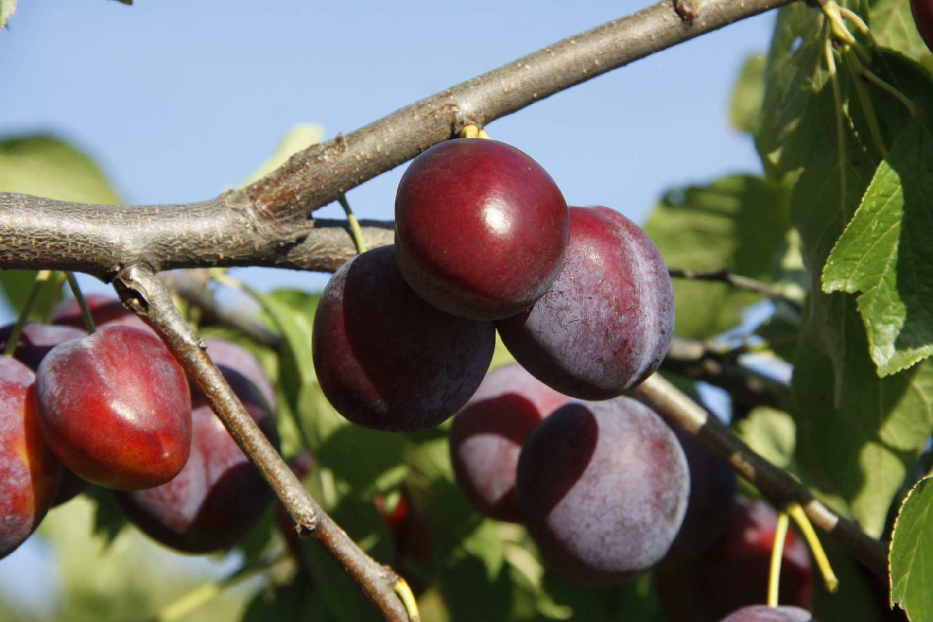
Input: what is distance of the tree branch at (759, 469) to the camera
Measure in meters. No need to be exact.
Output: roughly 0.32 meters
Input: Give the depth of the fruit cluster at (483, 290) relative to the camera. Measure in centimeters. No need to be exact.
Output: roughly 24 centimeters
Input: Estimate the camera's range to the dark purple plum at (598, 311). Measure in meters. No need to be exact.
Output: roughly 0.26 meters
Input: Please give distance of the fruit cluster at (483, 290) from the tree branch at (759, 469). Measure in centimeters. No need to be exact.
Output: roughly 12 centimeters
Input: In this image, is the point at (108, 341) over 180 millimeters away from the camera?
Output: yes
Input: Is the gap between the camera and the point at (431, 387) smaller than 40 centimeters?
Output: yes
